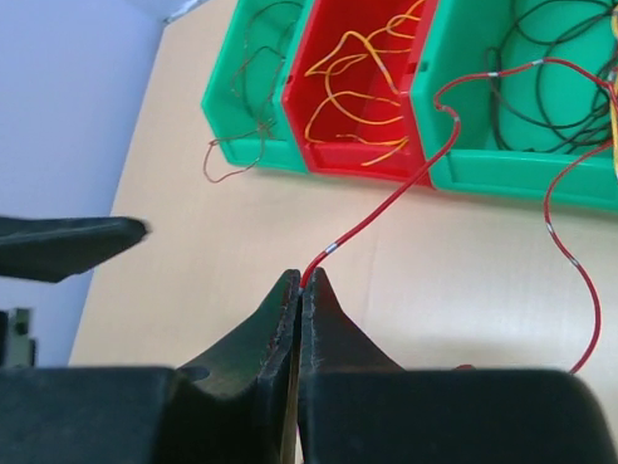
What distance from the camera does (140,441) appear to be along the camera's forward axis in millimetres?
32

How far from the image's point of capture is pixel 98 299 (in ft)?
2.247

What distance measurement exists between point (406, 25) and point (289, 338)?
1.175ft

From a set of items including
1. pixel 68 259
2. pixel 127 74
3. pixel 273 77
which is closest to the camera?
pixel 68 259

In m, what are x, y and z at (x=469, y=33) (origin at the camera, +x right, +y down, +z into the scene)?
(0.096, -0.119, 0.289)

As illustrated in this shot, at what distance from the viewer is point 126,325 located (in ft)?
1.995

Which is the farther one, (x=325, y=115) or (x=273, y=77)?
(x=273, y=77)

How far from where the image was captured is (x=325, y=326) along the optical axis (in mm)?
97

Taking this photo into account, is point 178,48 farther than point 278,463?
Yes

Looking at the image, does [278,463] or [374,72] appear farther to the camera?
[374,72]

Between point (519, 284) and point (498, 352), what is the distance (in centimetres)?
4.1

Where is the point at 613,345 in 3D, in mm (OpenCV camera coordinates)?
(152, 57, 244)

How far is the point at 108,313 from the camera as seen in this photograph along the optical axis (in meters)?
0.650

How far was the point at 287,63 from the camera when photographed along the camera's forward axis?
1.220 ft

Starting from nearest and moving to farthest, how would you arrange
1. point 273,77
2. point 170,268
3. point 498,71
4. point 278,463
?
point 278,463 < point 498,71 < point 273,77 < point 170,268

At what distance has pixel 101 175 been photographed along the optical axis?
0.786 meters

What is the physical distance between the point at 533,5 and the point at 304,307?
0.310 m

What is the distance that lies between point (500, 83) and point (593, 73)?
0.187 feet

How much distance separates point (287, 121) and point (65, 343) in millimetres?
565

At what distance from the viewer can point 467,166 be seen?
0.921ft

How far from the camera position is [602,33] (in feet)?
0.942

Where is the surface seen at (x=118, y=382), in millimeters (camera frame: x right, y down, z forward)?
(-13, 10, 34)

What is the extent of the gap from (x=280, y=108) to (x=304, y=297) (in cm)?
27.4
